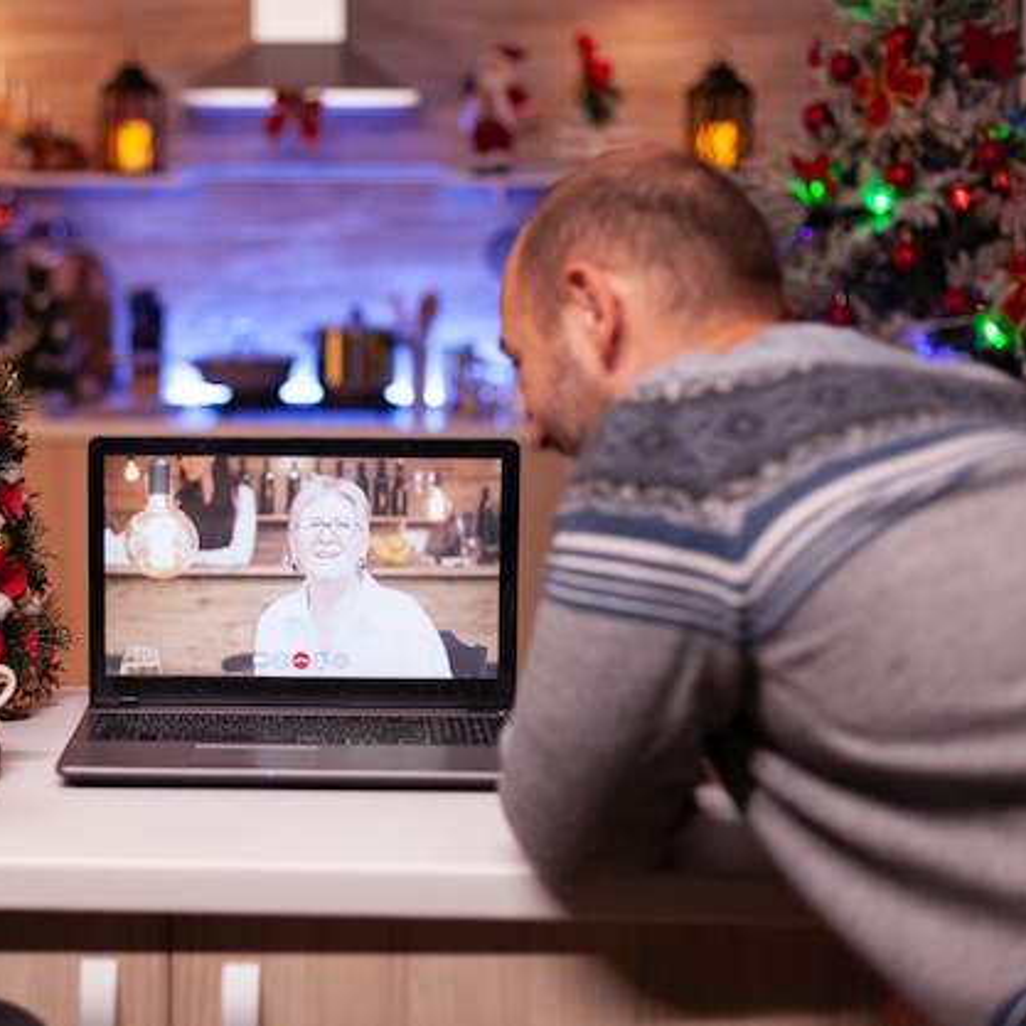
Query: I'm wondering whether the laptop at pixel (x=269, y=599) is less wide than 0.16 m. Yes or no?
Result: no
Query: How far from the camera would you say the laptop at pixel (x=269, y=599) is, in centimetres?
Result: 249.3 cm
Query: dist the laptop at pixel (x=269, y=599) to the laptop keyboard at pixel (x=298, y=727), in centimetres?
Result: 13.3 cm
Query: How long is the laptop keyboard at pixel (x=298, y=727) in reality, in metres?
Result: 0.357 m
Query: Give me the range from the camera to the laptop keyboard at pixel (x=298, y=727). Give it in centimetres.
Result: 242.5 cm
